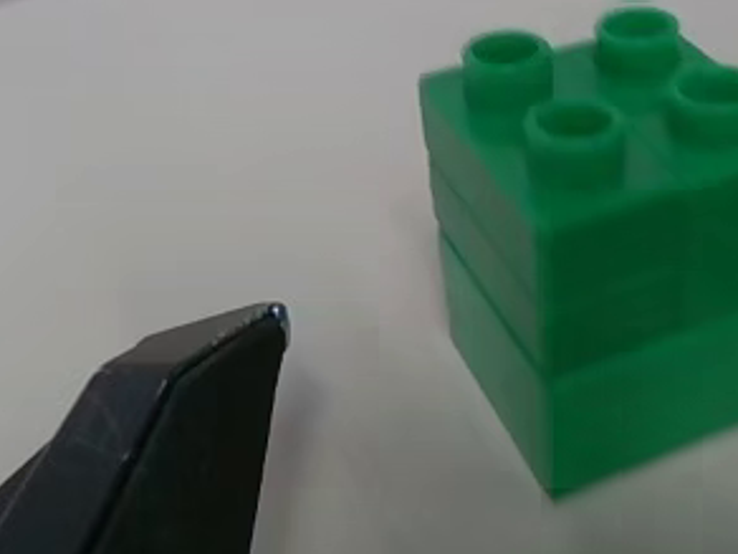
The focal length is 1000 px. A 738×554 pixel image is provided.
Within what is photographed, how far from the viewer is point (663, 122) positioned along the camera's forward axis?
9.5 cm

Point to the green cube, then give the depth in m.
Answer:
(617, 251), 0.089 m

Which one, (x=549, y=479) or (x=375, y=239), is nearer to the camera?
(x=549, y=479)

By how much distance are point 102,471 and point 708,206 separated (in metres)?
0.056

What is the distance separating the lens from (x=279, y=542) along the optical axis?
0.106 meters

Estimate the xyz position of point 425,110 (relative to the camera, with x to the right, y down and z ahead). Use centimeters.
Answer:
(0.6, -1.8, 10.9)

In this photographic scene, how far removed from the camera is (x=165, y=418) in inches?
3.03

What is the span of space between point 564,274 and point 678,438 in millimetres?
30

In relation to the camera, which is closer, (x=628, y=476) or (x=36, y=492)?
(x=36, y=492)

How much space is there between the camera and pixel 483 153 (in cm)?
9.6

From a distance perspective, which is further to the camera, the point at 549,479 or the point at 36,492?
the point at 549,479

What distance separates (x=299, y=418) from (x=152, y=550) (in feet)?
0.156

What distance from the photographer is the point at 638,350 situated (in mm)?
98

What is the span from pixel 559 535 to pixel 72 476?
51 millimetres

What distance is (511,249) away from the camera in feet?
0.308

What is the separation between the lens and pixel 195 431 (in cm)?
8.3

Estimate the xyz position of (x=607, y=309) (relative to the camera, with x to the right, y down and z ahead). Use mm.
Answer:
(23, 3, 93)

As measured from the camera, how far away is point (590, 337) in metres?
0.095
